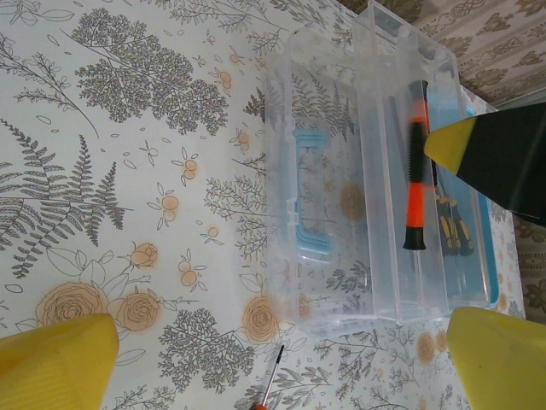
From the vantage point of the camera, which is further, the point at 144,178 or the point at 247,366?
the point at 247,366

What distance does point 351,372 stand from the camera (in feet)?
1.136

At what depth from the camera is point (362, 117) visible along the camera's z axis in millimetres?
246

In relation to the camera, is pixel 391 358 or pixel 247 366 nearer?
pixel 247 366

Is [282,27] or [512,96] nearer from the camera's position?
[282,27]

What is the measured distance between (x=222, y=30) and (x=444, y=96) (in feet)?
0.731

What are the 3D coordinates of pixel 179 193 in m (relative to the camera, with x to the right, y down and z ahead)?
(-0.078, -0.010, 0.269)

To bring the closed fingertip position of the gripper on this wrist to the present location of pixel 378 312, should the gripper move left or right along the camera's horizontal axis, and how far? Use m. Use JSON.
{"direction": "right", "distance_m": 0.065}

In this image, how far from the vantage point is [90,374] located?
0.083 metres

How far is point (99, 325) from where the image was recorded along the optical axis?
3.41 inches

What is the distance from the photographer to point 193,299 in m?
0.261

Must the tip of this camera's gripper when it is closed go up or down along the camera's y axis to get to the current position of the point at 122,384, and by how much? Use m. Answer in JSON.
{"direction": "down", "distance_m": 0.087}

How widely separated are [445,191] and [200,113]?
263mm

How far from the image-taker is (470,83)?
661mm

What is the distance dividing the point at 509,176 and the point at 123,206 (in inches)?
9.70

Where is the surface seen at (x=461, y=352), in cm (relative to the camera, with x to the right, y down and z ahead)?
(5.0, 3.9, 8.8)

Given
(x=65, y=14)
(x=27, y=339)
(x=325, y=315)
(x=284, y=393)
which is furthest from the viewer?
(x=325, y=315)

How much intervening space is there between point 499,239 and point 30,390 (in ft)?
2.357

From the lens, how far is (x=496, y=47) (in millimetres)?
557

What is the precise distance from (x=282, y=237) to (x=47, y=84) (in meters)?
0.221

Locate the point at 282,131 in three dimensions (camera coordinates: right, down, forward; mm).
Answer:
(7, -76, 342)

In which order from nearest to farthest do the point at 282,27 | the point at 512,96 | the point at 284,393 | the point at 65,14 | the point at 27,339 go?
the point at 27,339 → the point at 65,14 → the point at 284,393 → the point at 282,27 → the point at 512,96

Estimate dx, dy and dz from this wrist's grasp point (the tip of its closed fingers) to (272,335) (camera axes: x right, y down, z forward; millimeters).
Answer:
(-5, 82, 204)

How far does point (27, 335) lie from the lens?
0.078 meters

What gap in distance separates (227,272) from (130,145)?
0.127 m

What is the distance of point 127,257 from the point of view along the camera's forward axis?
0.238 meters

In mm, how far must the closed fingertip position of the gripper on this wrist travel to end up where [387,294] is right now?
145
